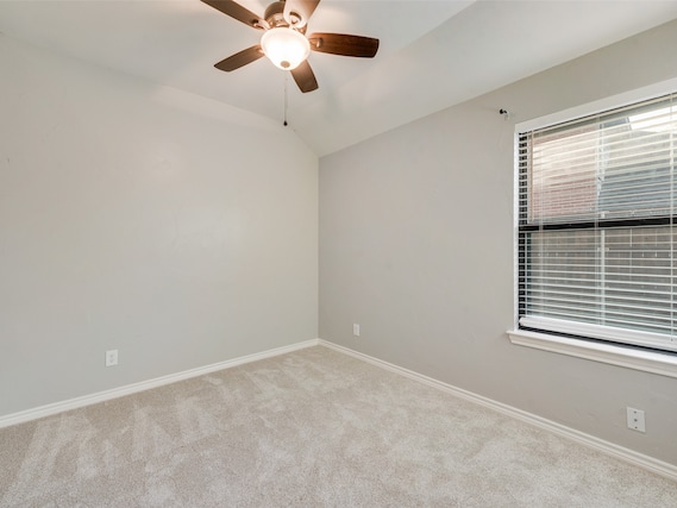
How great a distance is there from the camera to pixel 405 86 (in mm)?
2528

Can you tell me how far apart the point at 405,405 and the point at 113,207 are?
273 centimetres

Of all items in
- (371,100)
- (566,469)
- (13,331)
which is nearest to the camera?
(566,469)

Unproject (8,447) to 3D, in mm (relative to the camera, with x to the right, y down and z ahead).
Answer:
(-1919, 1128, 1775)

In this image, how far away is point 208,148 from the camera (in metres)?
2.92

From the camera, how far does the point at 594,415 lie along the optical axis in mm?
1860

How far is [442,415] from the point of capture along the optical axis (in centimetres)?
220

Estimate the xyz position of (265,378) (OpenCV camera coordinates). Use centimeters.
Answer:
(-65, 112, 278)

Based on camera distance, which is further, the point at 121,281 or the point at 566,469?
the point at 121,281

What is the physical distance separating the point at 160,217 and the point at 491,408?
3.05m

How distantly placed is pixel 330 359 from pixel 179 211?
2077 mm

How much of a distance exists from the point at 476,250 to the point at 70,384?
3.19 metres

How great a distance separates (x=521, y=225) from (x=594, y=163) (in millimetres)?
538

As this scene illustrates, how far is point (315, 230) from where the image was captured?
3837 millimetres

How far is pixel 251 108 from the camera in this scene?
3.12 m

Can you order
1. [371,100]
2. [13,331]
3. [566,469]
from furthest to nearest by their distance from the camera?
[371,100], [13,331], [566,469]

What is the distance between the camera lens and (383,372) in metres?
2.95

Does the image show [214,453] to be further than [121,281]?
No

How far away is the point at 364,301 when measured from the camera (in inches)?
130

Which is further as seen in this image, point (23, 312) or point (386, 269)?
point (386, 269)

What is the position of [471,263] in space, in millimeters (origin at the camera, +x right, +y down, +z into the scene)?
(1032, 74, 2433)

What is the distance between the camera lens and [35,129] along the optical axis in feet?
6.92

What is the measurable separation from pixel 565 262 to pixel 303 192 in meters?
2.63
